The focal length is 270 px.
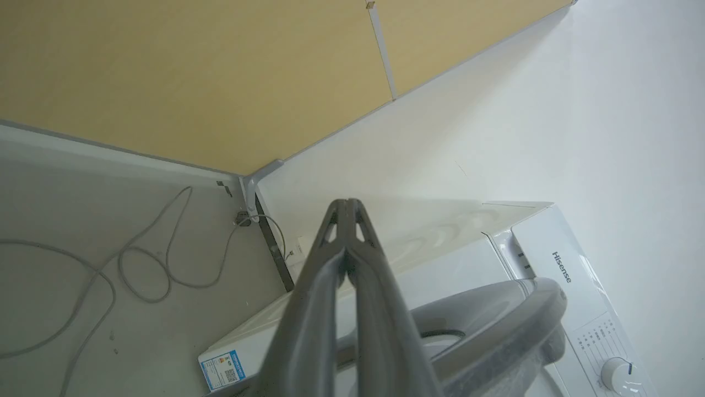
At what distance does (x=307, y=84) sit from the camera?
0.738 meters

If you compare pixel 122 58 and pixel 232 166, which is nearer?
pixel 122 58

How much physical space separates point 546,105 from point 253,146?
1022 millimetres

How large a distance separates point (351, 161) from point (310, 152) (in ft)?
0.617

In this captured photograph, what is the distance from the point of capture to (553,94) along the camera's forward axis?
89.2 cm

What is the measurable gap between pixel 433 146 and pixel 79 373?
109.7 centimetres

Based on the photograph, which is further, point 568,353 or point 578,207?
point 578,207

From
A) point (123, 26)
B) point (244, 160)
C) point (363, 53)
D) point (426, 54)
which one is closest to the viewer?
point (123, 26)

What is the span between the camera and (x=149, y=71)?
0.504 metres

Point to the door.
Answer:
(495,325)

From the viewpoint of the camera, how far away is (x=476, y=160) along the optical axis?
959 mm

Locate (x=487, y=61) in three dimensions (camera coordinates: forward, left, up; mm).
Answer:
(960, -497, 472)

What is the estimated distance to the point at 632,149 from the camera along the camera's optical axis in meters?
0.816

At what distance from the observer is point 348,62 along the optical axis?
0.717 meters

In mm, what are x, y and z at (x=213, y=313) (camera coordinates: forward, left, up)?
(773, 395, -355)

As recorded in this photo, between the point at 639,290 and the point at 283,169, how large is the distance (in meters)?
1.338

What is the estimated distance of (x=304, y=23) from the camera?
1.791ft

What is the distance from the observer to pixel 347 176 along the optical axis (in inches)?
43.37
